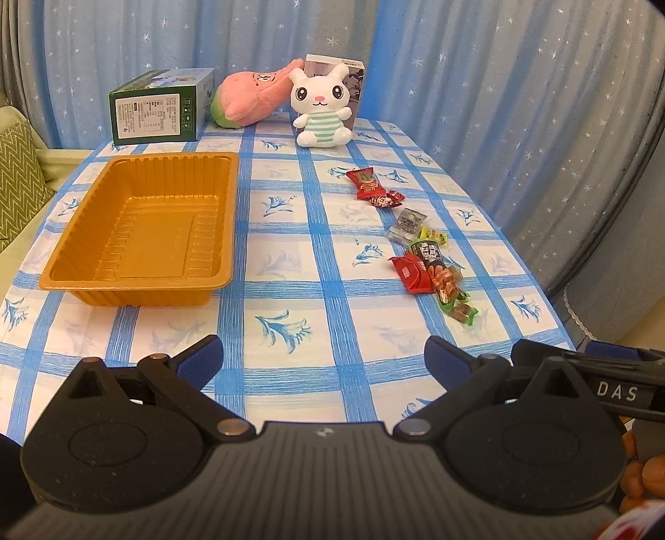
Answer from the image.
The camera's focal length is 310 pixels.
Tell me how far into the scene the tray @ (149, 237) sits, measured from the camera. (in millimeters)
379
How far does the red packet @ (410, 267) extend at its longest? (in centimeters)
5.3
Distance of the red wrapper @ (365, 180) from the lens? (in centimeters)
51.6
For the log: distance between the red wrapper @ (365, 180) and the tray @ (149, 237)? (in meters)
0.357
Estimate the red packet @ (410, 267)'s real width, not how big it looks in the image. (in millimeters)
35
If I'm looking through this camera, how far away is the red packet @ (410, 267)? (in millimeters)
390
